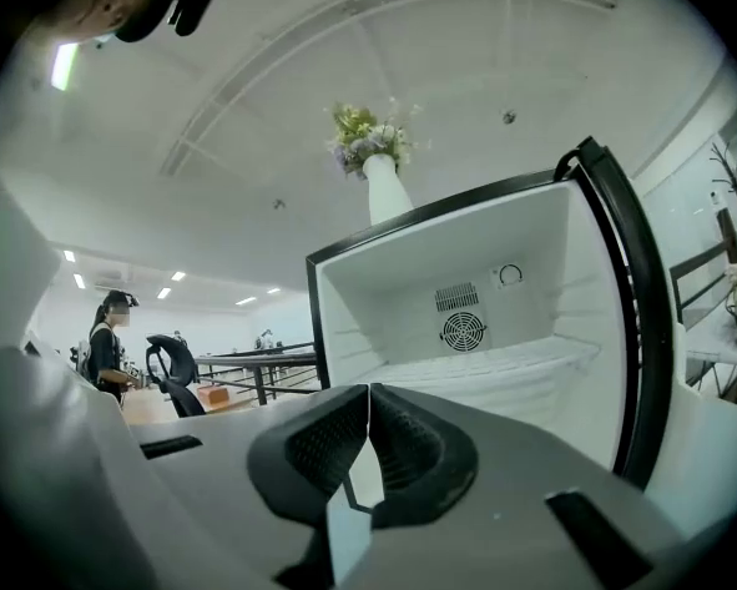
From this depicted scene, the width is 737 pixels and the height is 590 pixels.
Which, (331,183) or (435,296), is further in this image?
(331,183)

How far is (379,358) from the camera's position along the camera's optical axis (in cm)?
39.0

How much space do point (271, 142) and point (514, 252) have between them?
9.180ft

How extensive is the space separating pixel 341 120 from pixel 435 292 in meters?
0.473

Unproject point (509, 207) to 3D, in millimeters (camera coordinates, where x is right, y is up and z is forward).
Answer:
(164, 102, 177)

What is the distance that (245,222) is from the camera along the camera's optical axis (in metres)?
2.481

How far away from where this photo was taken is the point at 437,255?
0.288 meters

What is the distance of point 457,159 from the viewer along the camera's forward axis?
7.102ft

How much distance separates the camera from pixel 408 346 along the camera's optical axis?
41.7 centimetres

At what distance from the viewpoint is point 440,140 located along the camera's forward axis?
6.378 ft

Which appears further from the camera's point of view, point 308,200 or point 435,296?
point 308,200

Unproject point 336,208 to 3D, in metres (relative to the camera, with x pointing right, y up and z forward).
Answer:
(-0.564, 1.490, 3.078)

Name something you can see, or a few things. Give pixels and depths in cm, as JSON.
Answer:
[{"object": "fan vent", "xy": [463, 332], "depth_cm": 36.0}]

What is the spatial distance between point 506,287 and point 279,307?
5.376 m

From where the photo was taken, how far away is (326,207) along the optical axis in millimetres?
3000

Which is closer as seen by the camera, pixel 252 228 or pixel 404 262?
pixel 404 262

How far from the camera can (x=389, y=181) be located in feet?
1.173

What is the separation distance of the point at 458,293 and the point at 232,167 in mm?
3101
